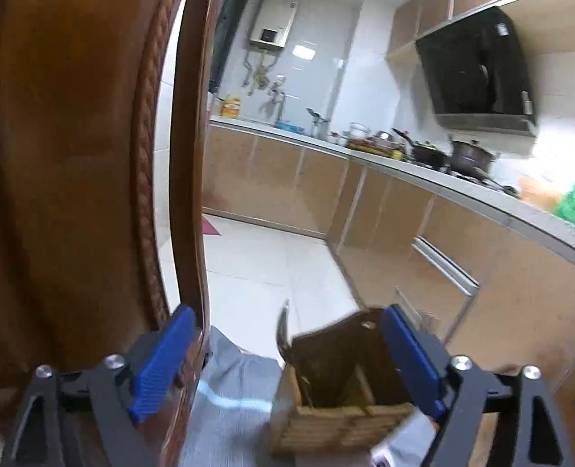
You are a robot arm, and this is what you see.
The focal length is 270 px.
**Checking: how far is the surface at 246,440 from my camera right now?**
Estimated at 26.0 centimeters.

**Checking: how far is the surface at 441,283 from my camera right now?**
Estimated at 82.0 centimeters.

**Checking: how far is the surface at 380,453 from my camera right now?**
Estimated at 25.7 centimeters.

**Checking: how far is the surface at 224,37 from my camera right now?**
Estimated at 199.6 centimeters.

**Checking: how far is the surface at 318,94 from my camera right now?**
Estimated at 235.3 centimeters.

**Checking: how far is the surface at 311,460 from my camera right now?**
Estimated at 24.6 centimeters.

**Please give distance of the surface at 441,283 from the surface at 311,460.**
Around 76.5 centimeters.

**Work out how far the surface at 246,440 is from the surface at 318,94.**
Best guess: 263.1 centimeters.

